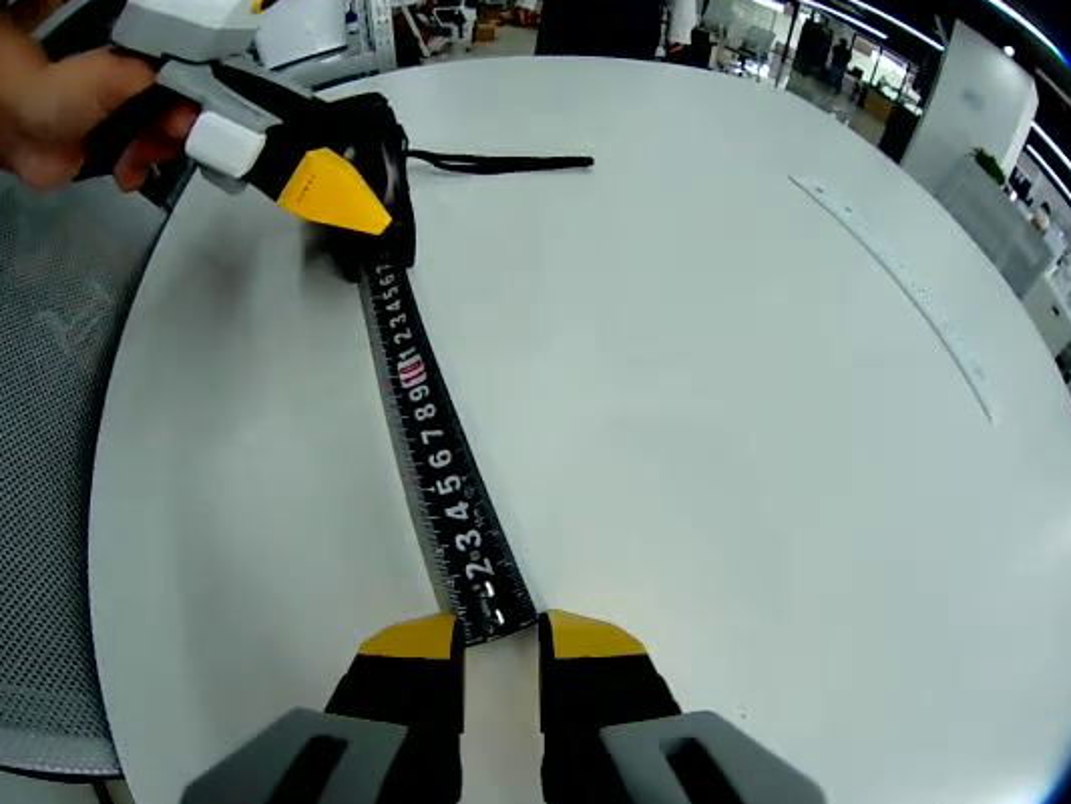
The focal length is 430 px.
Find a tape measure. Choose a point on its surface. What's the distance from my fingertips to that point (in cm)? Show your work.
Where the fingertips would meet: pixel (517, 609), depth: about 12.5 cm
Tape measure: pixel (473, 569), depth: about 12.0 cm
Ahead = object depth - fingertip depth = 12.0 - 12.5 = -0.5 cm
Right of the fingertips: about -1.3 cm
Down from the fingertips: about -1.6 cm
Straight-line distance = sqrt(ahead^2 + right^2 + down^2) = sqrt((-0.5)^2 + (-1.3)^2 + (-1.6)^2) = 2.1 cm
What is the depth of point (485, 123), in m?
0.310
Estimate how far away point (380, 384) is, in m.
0.167
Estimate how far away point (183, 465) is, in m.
0.149
